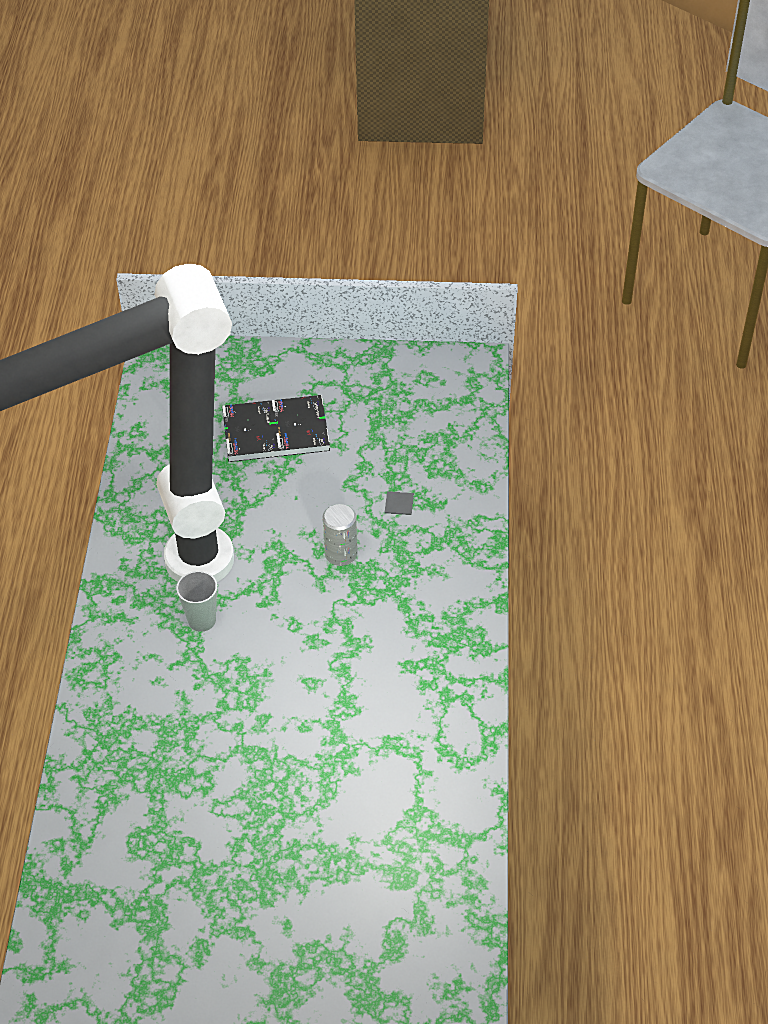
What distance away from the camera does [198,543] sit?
3356 mm

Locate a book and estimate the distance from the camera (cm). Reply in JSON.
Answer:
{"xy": [275, 428], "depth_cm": 366.3}

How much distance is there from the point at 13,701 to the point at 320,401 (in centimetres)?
102.1

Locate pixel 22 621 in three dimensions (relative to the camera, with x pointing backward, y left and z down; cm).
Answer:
(-412.3, 86.4, 26.2)

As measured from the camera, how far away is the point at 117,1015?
2.85m

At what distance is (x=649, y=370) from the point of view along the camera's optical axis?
463.6 cm

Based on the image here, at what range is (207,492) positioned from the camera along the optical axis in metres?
3.26

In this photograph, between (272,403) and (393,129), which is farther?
(393,129)

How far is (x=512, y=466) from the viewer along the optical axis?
442.2cm

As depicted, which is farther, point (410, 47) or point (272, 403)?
point (410, 47)

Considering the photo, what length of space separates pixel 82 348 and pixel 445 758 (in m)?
0.99

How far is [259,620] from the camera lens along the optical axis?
3366 mm

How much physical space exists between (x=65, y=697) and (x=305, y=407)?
0.85 meters

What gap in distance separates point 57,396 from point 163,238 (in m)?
0.67

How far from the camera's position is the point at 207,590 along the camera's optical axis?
333.7cm

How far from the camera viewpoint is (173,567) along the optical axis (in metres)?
3.41

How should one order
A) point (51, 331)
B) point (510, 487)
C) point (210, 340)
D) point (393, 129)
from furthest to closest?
point (393, 129) → point (51, 331) → point (510, 487) → point (210, 340)

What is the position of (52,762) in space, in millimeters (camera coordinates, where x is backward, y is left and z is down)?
(-3165, 609, 460)

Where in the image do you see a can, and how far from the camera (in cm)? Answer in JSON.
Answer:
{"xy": [340, 534], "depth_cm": 336.8}
